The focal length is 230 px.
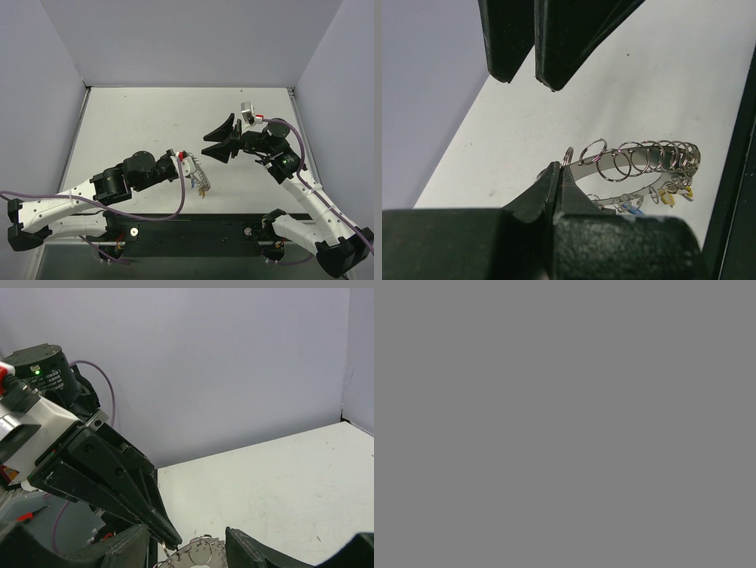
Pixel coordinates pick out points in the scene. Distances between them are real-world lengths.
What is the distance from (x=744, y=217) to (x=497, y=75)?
1.281ft

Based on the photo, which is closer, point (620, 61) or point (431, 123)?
point (620, 61)

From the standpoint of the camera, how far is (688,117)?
1.403 feet

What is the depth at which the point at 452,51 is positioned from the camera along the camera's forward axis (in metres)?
0.664

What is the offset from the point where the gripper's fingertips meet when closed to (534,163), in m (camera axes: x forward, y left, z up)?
(0.389, 0.073, -0.032)

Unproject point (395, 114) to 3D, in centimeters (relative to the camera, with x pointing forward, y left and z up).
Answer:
(58.5, 44.3, 7.2)

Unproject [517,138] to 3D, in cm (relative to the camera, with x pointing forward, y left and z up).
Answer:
(59.3, 13.0, 0.9)

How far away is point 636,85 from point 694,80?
0.112m

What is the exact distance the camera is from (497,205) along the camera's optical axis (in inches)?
21.04

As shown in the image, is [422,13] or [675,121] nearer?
[675,121]

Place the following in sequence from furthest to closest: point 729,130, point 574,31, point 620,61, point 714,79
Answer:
1. point 620,61
2. point 714,79
3. point 729,130
4. point 574,31

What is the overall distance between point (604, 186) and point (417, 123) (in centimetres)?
54.1

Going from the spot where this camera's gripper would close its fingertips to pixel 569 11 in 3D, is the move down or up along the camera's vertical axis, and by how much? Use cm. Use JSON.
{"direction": "up", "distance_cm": 7.3}

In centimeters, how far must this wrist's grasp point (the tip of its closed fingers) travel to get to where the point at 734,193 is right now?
33.9

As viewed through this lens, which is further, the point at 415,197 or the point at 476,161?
the point at 415,197

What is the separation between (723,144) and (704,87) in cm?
12.1

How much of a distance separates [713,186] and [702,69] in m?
0.237

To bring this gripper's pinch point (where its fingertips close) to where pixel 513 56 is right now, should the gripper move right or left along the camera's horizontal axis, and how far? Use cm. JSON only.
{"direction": "left", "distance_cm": 2.8}

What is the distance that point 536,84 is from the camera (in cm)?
64.6

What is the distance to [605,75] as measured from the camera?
55.4 cm

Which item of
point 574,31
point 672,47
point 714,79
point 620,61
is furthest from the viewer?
point 620,61

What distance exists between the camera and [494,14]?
0.126 metres

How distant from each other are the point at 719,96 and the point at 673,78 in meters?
0.095

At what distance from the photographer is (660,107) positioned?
18.10 inches

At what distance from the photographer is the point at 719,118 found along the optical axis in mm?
404

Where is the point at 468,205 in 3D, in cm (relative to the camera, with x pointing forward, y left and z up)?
(57.4, 25.0, -15.7)

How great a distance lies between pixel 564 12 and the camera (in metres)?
0.096
